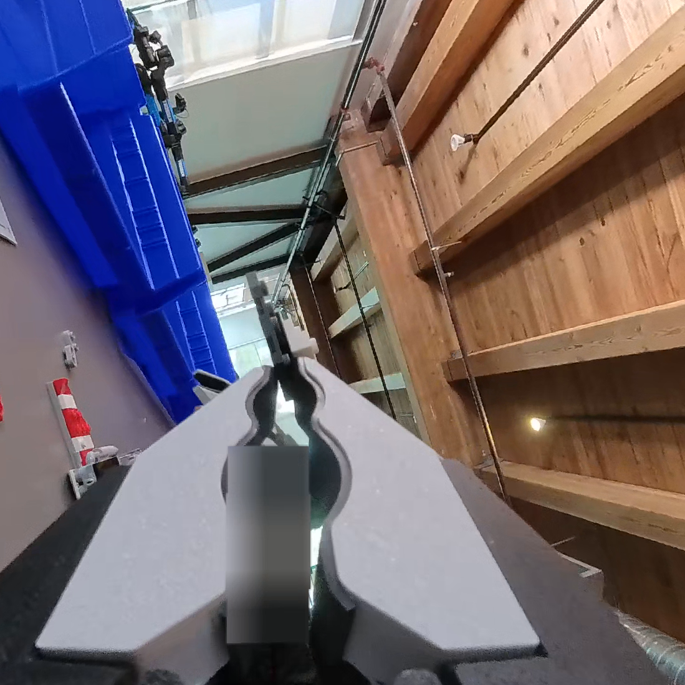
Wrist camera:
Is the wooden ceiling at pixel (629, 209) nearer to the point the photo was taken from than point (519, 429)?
Yes

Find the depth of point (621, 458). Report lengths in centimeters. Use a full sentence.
Point (621, 458) is at a depth of 380.6cm.

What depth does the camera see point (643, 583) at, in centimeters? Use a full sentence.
Point (643, 583) appears at a camera distance of 387.6cm.

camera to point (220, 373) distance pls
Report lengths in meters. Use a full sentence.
The camera is separated from point (220, 373) by 0.697m.

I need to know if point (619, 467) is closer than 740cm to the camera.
Yes

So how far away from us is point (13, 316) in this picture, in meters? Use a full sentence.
Point (13, 316) appears at a camera distance of 0.242m.

